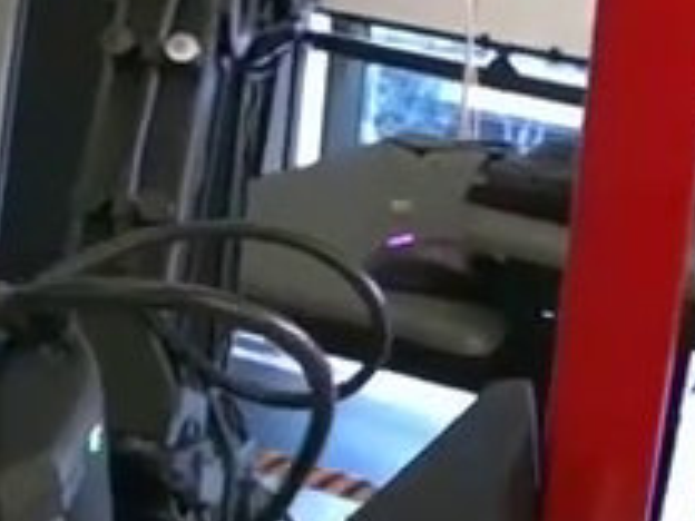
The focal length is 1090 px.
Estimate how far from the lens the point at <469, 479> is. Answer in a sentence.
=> The z-distance from the camera to the point at <469, 479> is 0.081 meters.
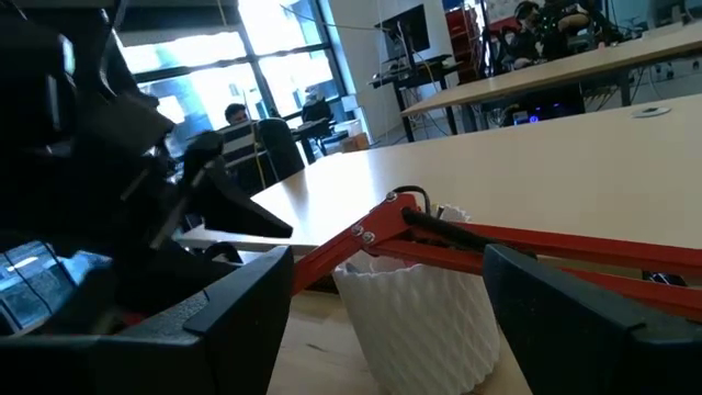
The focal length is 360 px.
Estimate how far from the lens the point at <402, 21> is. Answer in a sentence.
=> The z-distance from the camera to the point at <402, 21> is 3.123 meters.
